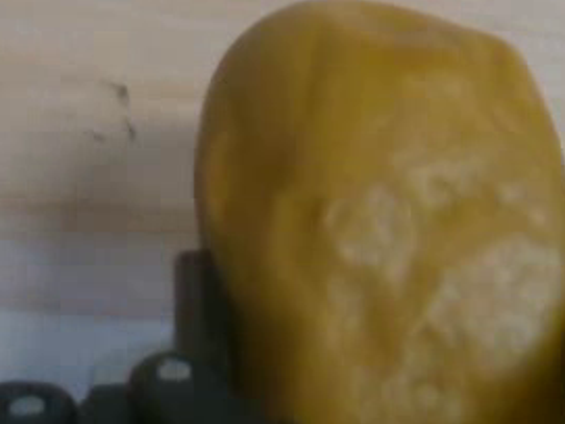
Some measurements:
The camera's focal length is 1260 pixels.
Operator: How far is the potato at pixel <392, 222> from where the picture was taken?
Robot: 0.161 metres
Operator: How far is pixel <222, 310> from where the picture was taken?
Robot: 0.168 metres
Operator: How far is pixel <465, 49> from where the picture was taken?
Robot: 0.177 metres
Operator: How far is pixel <274, 326> from where the picture was taken?
Robot: 0.158 metres
Operator: How far is pixel <74, 159> from where the picture was taken?
Robot: 0.260 metres
Operator: How far is pixel <9, 362> from where the picture was taken?
Robot: 0.251 metres
Operator: Estimate how far from the lens pixel <355, 90> is.
Robot: 0.168 metres
